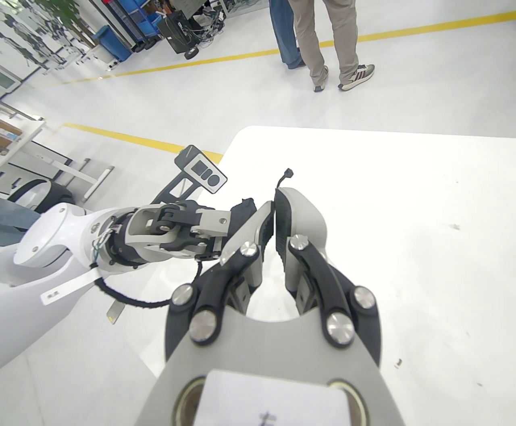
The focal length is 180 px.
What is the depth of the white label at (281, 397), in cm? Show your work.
Real span ≈ 3.6 cm
Edges: (201, 397), (346, 397)
Apparent span = 346 - 201 = 145 px
Distance from the camera = focal length · real span / apparent span = 180 · 3.6 / 145 = 4.5 cm
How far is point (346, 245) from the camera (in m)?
0.32
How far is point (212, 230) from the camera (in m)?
0.15
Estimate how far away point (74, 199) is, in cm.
214.1
